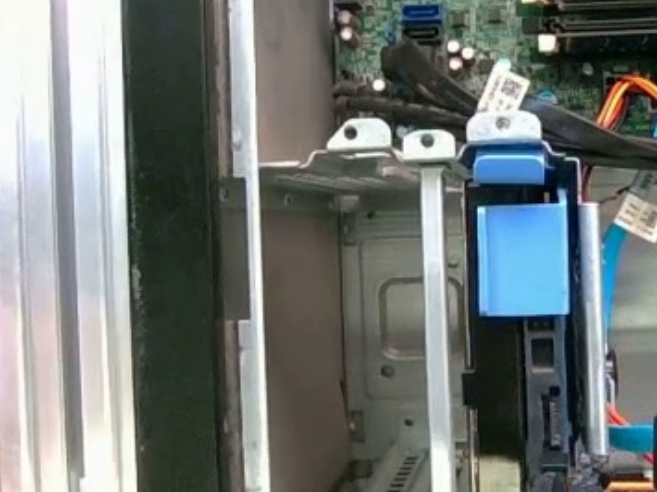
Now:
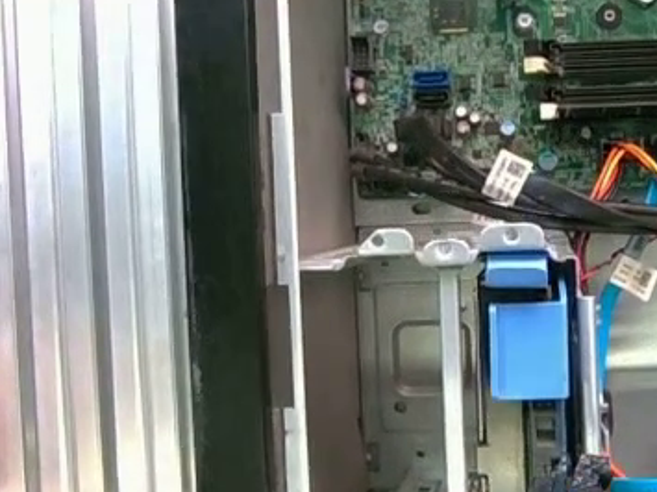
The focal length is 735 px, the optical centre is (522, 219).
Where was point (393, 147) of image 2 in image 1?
[380, 84]
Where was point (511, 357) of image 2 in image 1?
[503, 266]
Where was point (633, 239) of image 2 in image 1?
[640, 176]
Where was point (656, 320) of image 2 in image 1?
out of view
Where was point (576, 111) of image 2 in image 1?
[577, 43]
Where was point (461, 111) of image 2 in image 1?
[453, 47]
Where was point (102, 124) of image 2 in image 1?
[71, 69]
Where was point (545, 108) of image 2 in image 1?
[543, 40]
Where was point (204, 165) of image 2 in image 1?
[148, 35]
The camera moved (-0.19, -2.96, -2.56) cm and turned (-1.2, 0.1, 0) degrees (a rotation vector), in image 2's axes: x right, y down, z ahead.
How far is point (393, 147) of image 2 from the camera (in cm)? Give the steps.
In image 1: (380, 84)
Lens distortion: small
With the camera's turn undone = (380, 84) rotated by (1.2, -0.1, 0) degrees = (378, 68)
Parallax in y = 68 − 147 = -79 px
Pixels from centre = 68 − 219 = -151 px
Depth = (focal length × move down − pixels from centre × move ahead) / parallax = (735 × (-2.96) − (-151) × (-2.56)) / (-79) = (-2175.6 − 386.56) / (-79) = -2562.16 / (-79) = 32.4 cm
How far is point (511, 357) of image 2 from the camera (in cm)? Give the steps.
In image 1: (503, 266)
Lens distortion: small
With the camera's turn undone = (503, 266) rotated by (1.2, -0.1, 0) degrees = (502, 251)
Parallax in y = 251 − 357 = -106 px
Pixels from centre = 251 − 219 = 32 px
Depth = (focal length × move down − pixels from centre × move ahead) / parallax = (735 × (-2.96) − 32 × (-2.56)) / (-106) = (-2175.6 − (-81.92)) / (-106) = -2093.68 / (-106) = 19.8 cm
